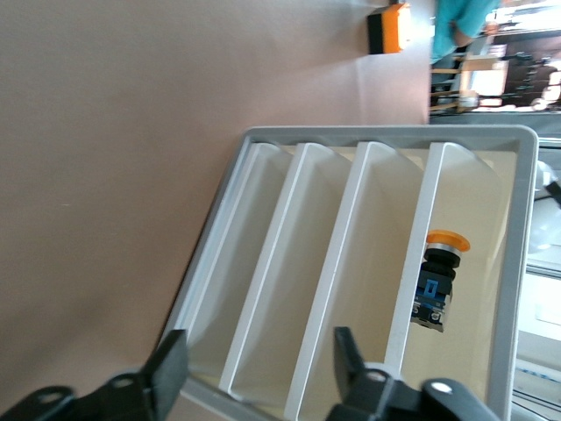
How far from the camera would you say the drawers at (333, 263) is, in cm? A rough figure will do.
It's roughly 29 cm from the lens.
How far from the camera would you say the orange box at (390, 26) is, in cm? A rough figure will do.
It's roughly 66 cm from the lens.
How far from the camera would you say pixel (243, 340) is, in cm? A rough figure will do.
It's roughly 30 cm from the lens.
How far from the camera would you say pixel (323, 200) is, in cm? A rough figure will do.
It's roughly 39 cm from the lens.
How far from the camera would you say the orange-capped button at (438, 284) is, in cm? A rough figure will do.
It's roughly 27 cm from the lens.
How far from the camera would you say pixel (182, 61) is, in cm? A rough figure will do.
It's roughly 31 cm from the lens.
